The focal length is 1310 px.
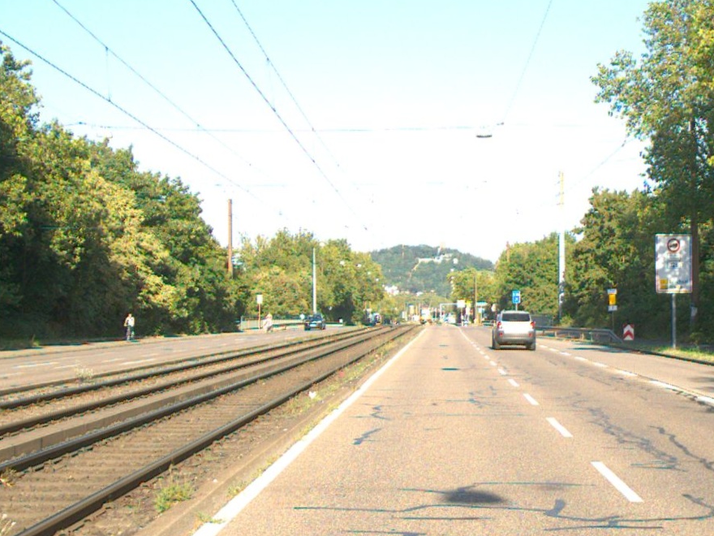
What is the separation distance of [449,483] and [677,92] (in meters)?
56.4

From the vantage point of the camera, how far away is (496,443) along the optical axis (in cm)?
1603

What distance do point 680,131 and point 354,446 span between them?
171 ft

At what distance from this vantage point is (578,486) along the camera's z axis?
38.5 ft

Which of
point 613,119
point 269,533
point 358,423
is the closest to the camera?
point 269,533

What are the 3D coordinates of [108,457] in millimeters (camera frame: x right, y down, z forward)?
(-2925, 2145, 15797)

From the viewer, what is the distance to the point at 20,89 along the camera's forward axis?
2779 inches

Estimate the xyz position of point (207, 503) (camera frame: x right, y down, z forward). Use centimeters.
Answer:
(-113, 170, 1001)

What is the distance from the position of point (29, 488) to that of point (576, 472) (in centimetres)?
539

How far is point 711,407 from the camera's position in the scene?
2261 cm

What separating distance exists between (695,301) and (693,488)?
58.3 metres

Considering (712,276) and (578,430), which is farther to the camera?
(712,276)

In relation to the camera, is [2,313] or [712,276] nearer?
[2,313]

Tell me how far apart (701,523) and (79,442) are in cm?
1033

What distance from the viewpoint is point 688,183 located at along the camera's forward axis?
61380 millimetres

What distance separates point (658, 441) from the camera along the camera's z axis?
16.2 m

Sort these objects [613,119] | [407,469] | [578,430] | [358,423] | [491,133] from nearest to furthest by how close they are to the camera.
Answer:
[407,469], [578,430], [358,423], [491,133], [613,119]

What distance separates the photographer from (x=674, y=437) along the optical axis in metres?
16.8

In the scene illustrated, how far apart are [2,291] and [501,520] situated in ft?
205

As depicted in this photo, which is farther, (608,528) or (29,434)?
(29,434)

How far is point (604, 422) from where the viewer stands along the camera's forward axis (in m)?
19.2

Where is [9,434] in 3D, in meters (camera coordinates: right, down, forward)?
(-4.65, 2.14, 18.06)

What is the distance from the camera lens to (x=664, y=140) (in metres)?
62.5
